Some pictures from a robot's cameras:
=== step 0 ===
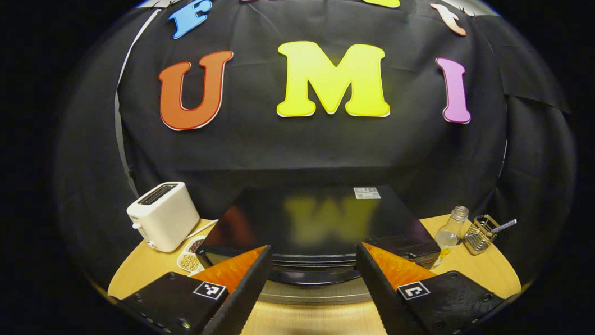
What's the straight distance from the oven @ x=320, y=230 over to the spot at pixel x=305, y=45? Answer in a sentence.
A straight line from the oven @ x=320, y=230 to the spot at pixel x=305, y=45 would be 55.3 cm long.
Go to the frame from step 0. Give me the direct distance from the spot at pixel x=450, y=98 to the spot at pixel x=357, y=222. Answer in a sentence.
Going straight from the spot at pixel x=450, y=98 to the spot at pixel x=357, y=222 covers 57.5 cm.
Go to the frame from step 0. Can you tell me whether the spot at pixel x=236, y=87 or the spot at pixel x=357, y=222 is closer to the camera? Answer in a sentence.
Of the spot at pixel x=236, y=87 and the spot at pixel x=357, y=222, the camera is closer to the spot at pixel x=357, y=222.
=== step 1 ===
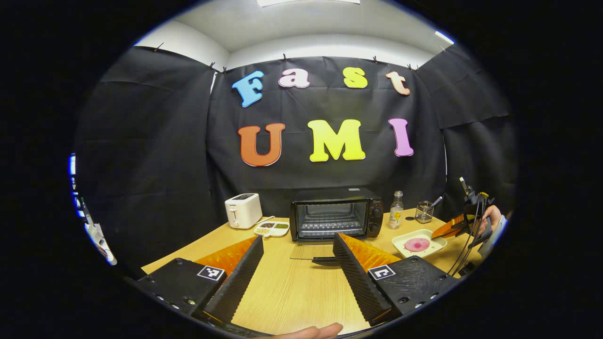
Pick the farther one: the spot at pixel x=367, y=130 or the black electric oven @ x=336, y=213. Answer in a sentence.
From the camera's viewpoint, the farther of the spot at pixel x=367, y=130 and the black electric oven @ x=336, y=213 is the spot at pixel x=367, y=130.
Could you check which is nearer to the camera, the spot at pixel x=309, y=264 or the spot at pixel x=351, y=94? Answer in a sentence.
Of the spot at pixel x=309, y=264 and the spot at pixel x=351, y=94, the camera is closer to the spot at pixel x=309, y=264.
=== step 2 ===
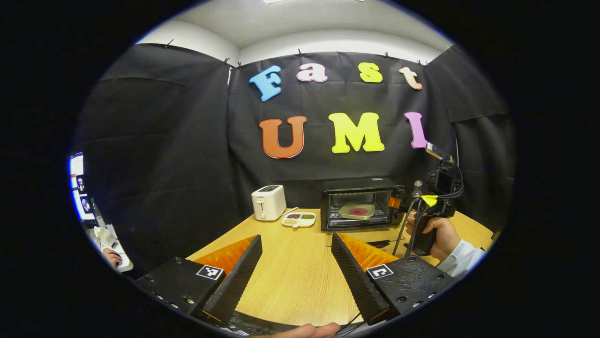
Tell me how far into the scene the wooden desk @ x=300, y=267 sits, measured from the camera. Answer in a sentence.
From the viewpoint of this photo, the wooden desk @ x=300, y=267 is 33.4 cm away.
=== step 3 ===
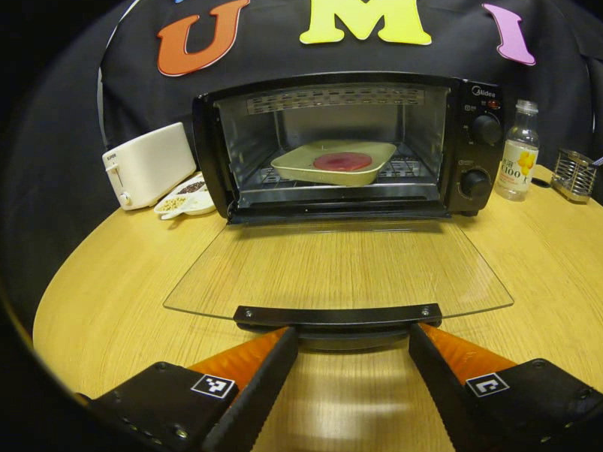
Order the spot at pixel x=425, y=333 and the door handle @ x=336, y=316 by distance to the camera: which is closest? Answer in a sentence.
From the camera's viewpoint, the closer of the spot at pixel x=425, y=333 and the door handle @ x=336, y=316 is the spot at pixel x=425, y=333.
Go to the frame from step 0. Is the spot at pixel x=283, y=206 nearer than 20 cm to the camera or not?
nope
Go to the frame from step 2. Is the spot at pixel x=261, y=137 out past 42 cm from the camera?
yep
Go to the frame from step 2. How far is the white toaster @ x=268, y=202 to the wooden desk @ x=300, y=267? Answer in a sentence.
Going straight from the white toaster @ x=268, y=202 to the wooden desk @ x=300, y=267 covers 38.5 cm.
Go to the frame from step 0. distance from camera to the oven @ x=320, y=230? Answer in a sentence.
The oven @ x=320, y=230 is at a depth of 21.5 cm.
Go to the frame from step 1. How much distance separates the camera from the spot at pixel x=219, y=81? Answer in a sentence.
The spot at pixel x=219, y=81 appears at a camera distance of 86.1 cm.
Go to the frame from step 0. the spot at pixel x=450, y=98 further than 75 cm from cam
nope
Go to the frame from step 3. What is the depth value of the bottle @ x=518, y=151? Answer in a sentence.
The bottle @ x=518, y=151 sits 21.8 cm from the camera.
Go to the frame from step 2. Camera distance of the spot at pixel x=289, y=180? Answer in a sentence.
From where the picture was taken, the spot at pixel x=289, y=180 is about 93.0 cm away.
